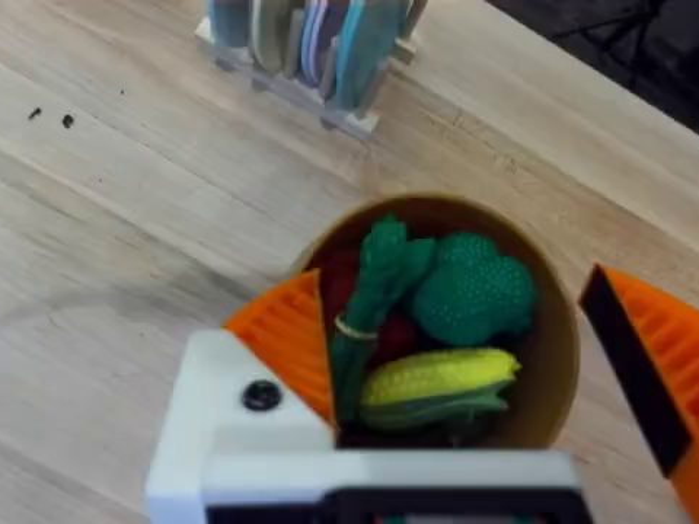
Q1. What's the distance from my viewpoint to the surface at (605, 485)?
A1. 0.343 m

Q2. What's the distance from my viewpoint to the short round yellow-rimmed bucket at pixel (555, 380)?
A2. 0.255 m

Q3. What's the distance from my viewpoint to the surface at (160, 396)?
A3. 0.298 m

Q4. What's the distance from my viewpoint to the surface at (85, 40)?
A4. 0.329 m

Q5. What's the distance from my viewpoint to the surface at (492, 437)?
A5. 0.269 m

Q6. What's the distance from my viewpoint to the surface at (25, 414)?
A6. 0.282 m

